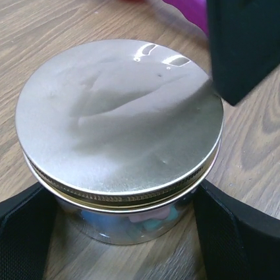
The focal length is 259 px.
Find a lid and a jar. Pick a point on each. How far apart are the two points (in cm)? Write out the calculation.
Lid: at (118, 115), depth ~ 9.8 cm
Jar: at (122, 227), depth ~ 10.8 cm
Offset across the image ~ 4.6 cm
Depth offset = 10.8 - 9.8 = 1.0 cm
Distance = sqrt(offset across the image**2 + depth offset**2) = sqrt(4.6**2 + 1.0**2) = 4.7 cm
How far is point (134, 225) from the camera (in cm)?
10.7
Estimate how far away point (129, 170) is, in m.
0.085
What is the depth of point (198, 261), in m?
0.134
